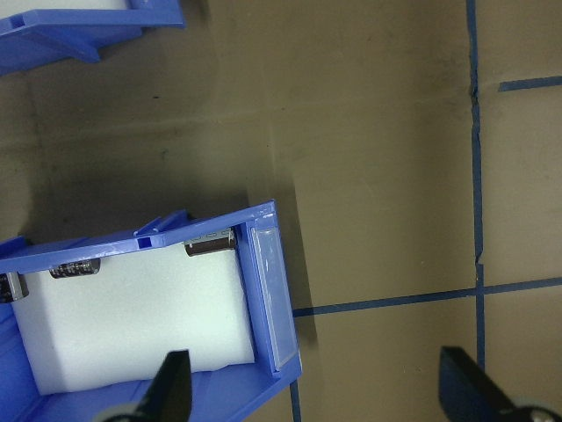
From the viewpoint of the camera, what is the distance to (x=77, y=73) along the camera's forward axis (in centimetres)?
44.2

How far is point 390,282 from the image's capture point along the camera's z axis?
19.37 inches

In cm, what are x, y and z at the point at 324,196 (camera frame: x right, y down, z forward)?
(4.6, -1.6, 47.2)

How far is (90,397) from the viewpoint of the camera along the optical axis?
46.0 cm

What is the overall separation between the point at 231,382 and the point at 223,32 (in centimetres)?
37.9

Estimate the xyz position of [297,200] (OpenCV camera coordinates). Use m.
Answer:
(0.015, -0.012, 0.472)

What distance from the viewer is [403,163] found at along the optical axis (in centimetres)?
46.7

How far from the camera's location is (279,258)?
0.419 metres

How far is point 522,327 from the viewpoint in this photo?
50.7 centimetres

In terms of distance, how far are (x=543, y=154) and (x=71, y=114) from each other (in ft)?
1.764

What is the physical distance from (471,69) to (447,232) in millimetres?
186

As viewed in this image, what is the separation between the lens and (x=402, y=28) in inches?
17.40

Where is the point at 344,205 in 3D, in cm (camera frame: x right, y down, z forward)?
(7.0, -0.6, 47.4)

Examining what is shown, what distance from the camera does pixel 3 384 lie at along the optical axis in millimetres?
426

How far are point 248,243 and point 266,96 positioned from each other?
0.167 metres

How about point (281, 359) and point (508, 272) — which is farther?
point (508, 272)

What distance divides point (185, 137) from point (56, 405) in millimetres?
336

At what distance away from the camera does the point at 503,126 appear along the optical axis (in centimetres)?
46.3

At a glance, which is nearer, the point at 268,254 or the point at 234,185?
the point at 268,254

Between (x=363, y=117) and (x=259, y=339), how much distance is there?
27.5 cm
